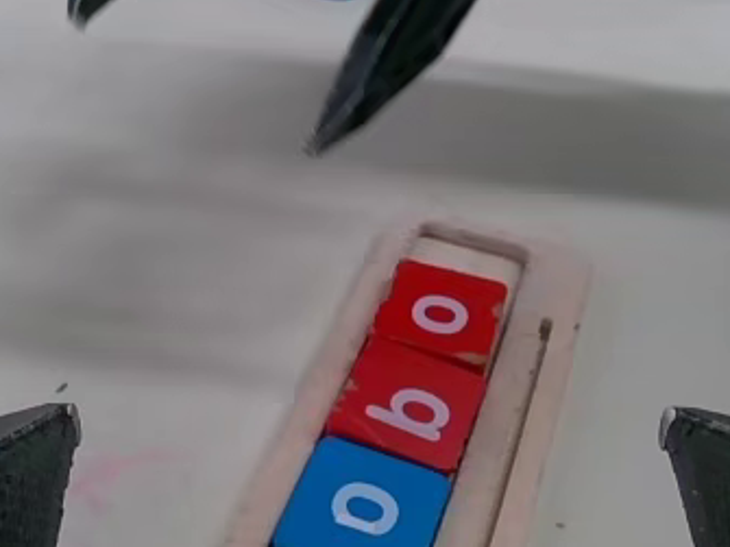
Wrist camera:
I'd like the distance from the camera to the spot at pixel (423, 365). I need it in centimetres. 21.7 centimetres
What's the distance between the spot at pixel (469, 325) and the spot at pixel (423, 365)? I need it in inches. 0.7 inches
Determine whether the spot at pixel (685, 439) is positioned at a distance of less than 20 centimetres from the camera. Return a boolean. true
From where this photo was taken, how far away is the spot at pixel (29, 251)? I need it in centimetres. 24.4 centimetres
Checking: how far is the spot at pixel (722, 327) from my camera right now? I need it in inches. 9.8 inches
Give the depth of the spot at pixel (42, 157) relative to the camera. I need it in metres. 0.275 metres
